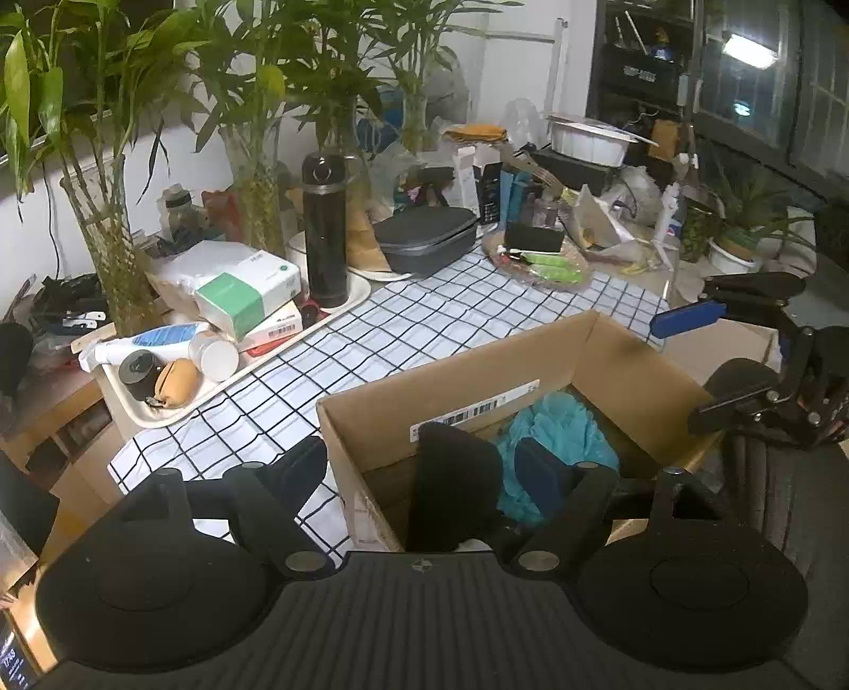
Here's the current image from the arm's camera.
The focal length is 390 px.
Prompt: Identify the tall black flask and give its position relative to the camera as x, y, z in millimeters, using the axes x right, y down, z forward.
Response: (-139, -179, 539)

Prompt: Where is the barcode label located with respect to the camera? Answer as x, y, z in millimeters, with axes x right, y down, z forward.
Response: (46, 46, 313)

